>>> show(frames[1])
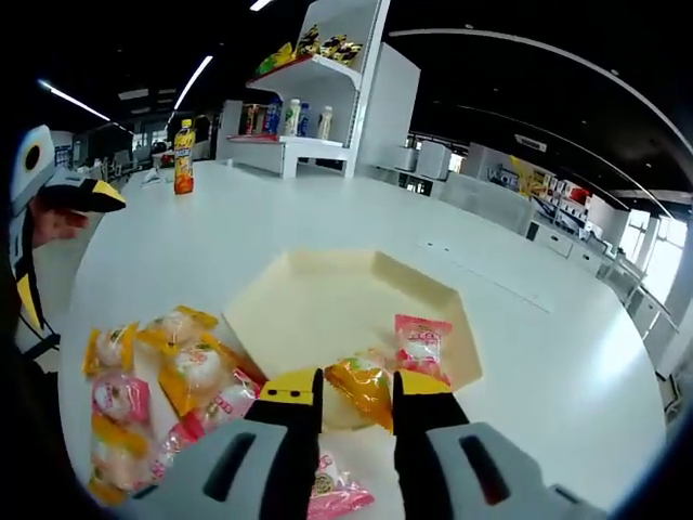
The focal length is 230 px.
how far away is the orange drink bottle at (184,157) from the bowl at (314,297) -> 58.6 centimeters
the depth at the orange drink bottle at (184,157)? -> 44.8 centimeters
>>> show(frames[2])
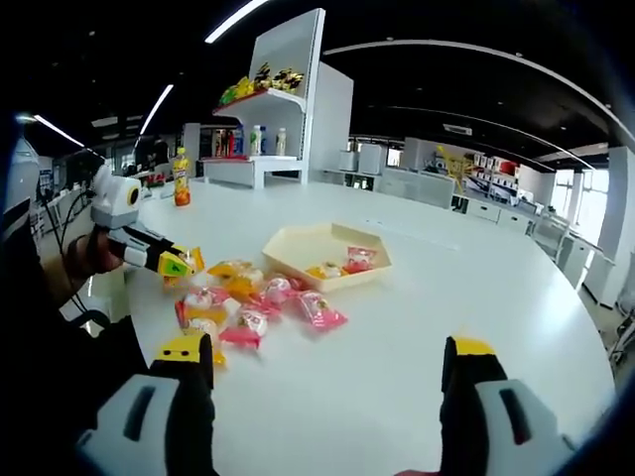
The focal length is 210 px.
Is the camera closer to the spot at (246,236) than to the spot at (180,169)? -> Yes
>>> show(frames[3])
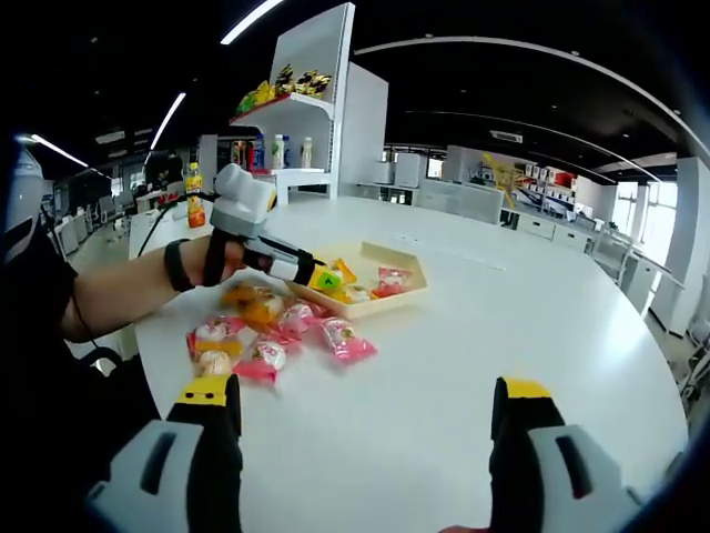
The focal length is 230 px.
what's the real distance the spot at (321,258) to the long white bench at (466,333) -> 26.9 centimeters
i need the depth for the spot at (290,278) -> 25.9 centimeters
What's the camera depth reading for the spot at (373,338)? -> 24.8 centimeters
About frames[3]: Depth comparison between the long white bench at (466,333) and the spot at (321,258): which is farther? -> The spot at (321,258)
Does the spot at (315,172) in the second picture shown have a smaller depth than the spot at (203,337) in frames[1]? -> No
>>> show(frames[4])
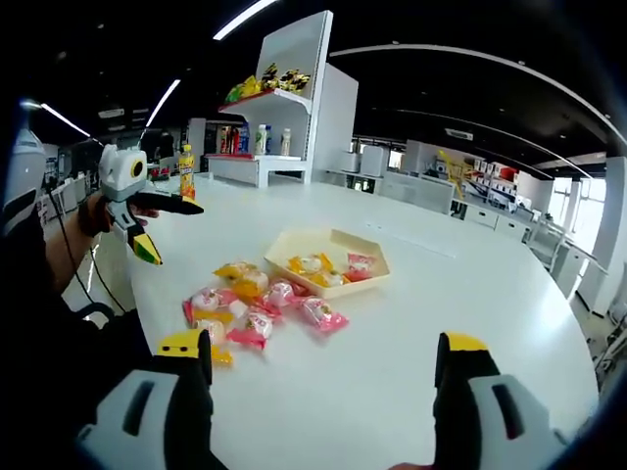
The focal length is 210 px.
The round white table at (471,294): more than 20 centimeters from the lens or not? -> Yes
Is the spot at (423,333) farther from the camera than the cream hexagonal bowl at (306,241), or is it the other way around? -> The cream hexagonal bowl at (306,241)
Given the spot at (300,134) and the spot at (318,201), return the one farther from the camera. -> The spot at (300,134)
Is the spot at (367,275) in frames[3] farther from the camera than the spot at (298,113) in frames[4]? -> No
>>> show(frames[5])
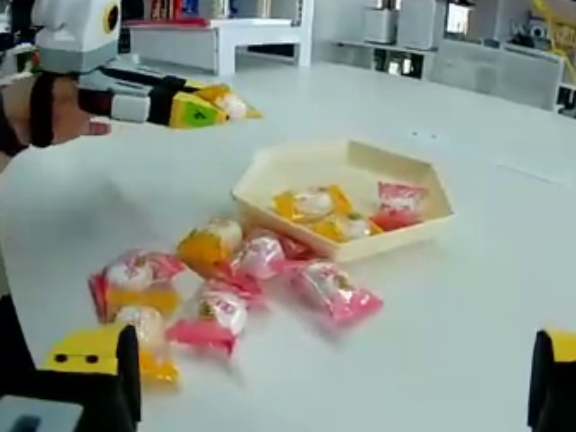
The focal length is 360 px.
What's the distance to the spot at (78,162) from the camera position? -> 45.3 centimeters
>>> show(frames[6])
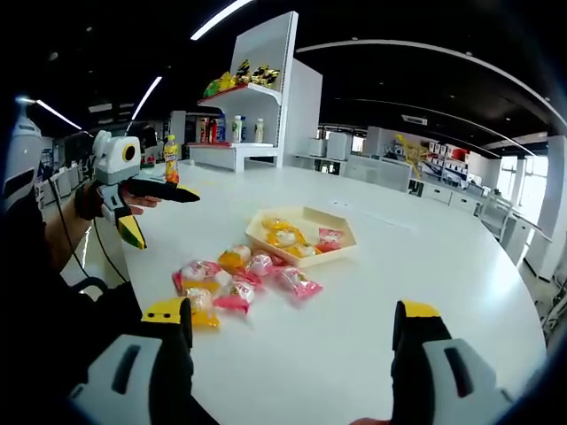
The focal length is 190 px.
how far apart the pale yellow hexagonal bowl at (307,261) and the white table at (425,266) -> 25.4 centimeters
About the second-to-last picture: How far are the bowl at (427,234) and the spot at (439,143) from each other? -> 31.5 centimeters
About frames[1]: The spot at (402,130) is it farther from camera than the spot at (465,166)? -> No
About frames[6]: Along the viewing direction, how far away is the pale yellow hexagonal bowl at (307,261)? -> 27.1 centimeters
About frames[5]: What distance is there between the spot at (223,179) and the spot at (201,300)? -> 22.1 centimeters
